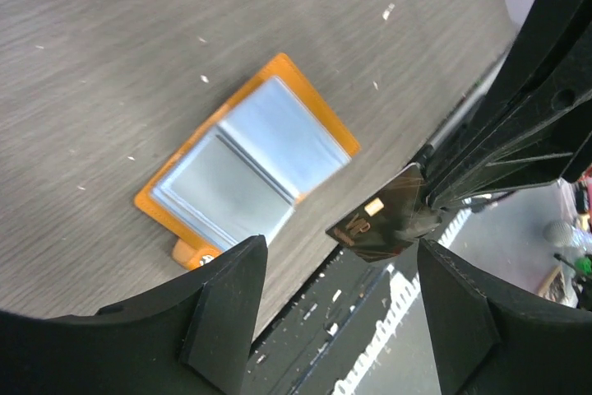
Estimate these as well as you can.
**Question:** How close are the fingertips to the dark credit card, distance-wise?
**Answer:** My estimate: 39 millimeters.

